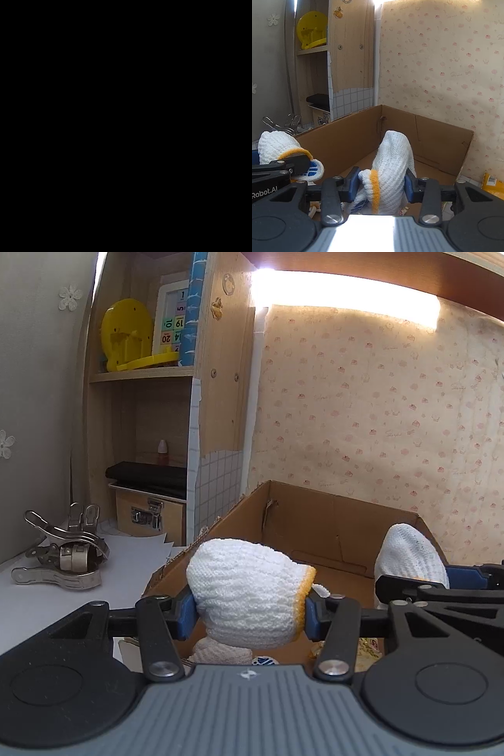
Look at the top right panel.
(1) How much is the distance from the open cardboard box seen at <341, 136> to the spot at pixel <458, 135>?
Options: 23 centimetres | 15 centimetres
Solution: 23 centimetres
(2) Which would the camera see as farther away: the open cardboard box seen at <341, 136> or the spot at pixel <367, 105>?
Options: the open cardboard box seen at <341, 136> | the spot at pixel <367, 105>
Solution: the spot at pixel <367, 105>
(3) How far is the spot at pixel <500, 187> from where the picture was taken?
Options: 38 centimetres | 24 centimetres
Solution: 24 centimetres
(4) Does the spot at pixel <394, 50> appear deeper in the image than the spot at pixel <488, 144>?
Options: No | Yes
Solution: Yes
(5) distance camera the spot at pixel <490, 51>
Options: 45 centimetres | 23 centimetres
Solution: 23 centimetres
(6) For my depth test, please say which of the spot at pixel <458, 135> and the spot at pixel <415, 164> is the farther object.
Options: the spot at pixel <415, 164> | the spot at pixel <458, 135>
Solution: the spot at pixel <415, 164>
